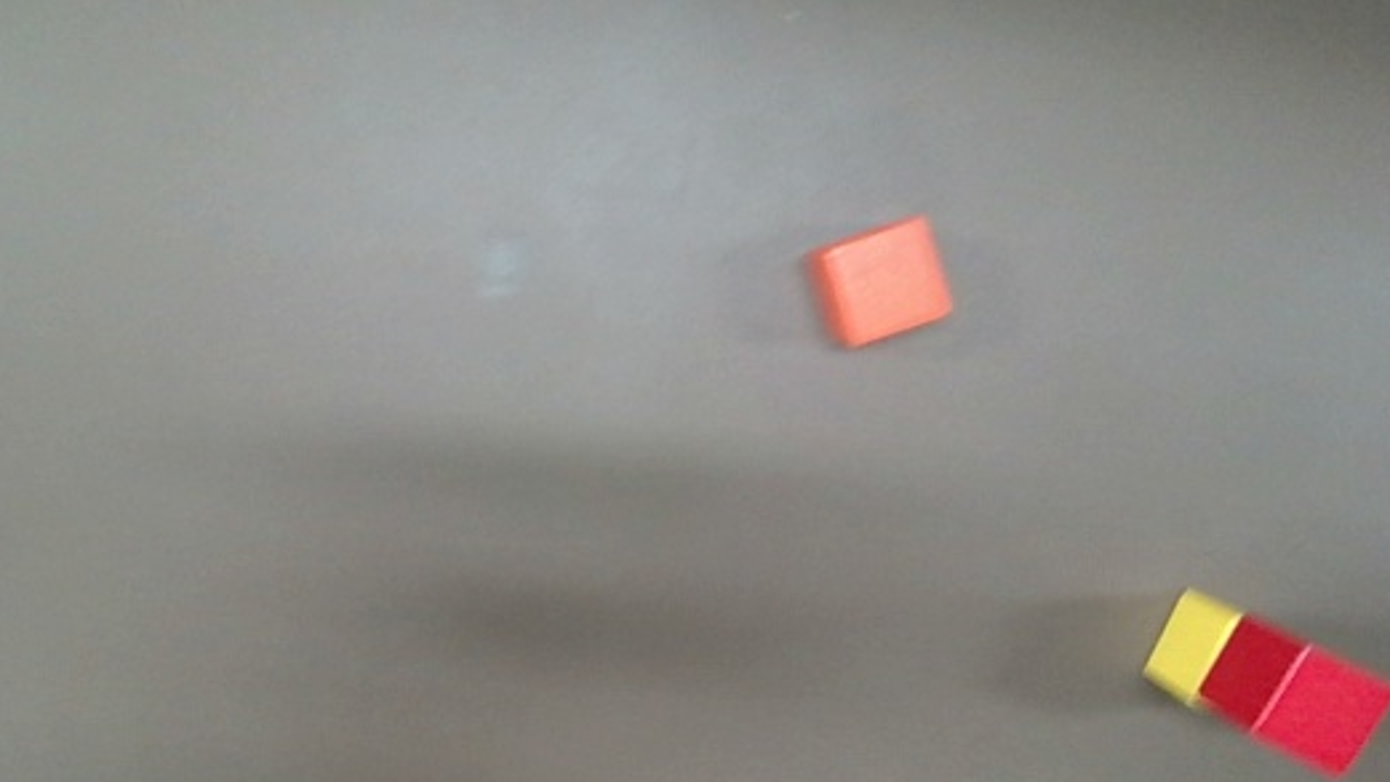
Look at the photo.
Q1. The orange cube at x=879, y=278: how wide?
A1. 2 inches

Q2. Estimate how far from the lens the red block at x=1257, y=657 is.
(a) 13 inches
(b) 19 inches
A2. b

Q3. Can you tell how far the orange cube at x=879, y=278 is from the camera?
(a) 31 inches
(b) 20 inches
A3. b

